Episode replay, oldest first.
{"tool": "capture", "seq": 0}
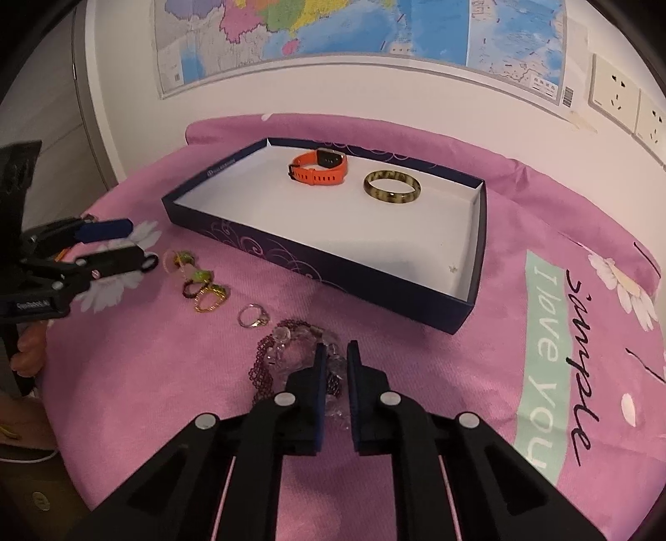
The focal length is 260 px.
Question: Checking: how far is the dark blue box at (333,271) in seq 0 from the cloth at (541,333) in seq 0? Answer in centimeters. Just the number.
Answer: 16.1

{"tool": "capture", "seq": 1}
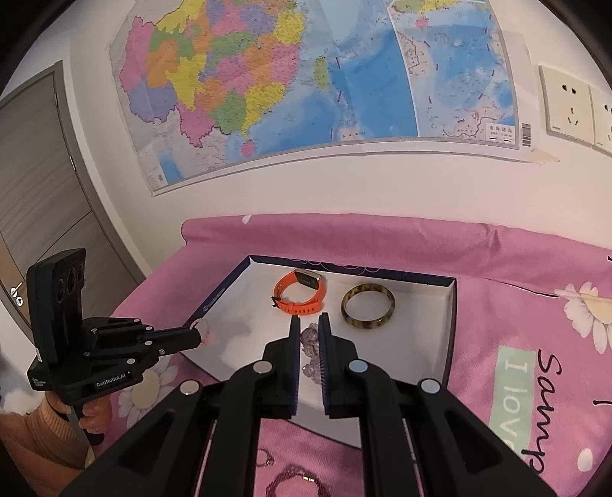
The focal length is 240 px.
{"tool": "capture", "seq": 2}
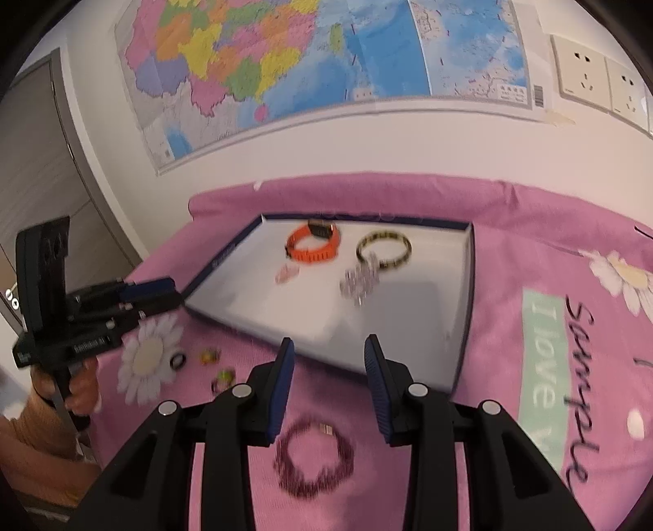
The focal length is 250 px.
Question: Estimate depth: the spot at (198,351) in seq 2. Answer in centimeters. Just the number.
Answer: 23.6

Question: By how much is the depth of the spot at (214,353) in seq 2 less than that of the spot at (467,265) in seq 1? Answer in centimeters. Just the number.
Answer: 5.0

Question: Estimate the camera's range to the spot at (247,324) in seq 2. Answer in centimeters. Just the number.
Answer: 24.6

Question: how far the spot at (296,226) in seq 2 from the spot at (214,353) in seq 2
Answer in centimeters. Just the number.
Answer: 20.6

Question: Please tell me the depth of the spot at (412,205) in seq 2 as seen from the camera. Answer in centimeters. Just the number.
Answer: 33.3

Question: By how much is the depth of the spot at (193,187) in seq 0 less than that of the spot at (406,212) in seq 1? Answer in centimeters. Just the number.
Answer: 6.2

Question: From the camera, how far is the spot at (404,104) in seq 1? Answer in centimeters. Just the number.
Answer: 21.5

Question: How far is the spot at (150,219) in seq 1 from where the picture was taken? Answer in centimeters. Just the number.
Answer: 79.1

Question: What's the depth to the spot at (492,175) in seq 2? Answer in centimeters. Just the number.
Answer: 26.3

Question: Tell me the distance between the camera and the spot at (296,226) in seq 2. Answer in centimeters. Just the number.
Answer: 34.7

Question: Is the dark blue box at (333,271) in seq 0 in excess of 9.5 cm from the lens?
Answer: yes

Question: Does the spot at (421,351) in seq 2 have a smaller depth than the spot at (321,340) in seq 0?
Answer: no

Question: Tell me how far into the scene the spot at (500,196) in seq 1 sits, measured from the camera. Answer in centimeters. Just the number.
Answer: 21.7

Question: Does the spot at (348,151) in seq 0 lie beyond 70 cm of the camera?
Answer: no

